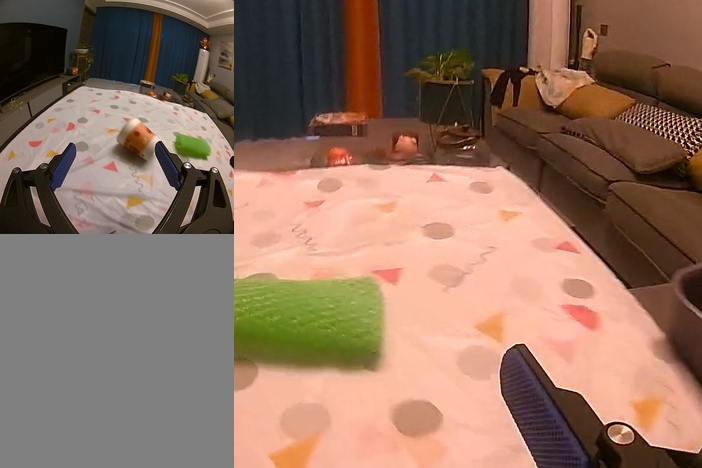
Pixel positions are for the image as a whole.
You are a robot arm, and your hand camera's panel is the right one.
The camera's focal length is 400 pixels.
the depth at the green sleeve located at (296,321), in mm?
That's 225 mm.

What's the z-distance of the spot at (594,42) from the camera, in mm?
That's 2895 mm.

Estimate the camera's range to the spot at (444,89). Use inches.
Around 49.3 in.

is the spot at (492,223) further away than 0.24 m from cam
Yes

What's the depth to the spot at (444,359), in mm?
Somewhere near 253 mm.

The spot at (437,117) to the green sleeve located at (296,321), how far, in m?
About 1.154 m apart.

